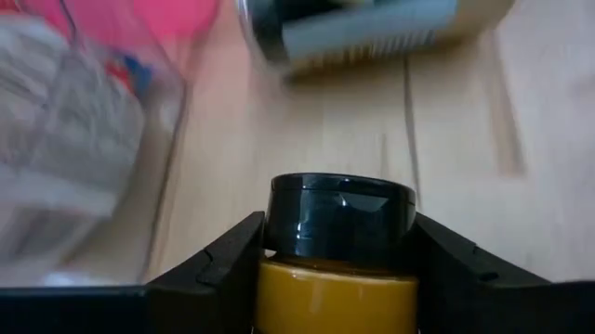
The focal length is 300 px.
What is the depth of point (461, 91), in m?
0.153
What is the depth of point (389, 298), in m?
0.069
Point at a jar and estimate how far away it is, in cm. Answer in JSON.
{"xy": [337, 284], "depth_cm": 6.7}
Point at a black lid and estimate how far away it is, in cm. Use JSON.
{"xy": [339, 217], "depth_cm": 7.5}
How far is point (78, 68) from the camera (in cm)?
10.3
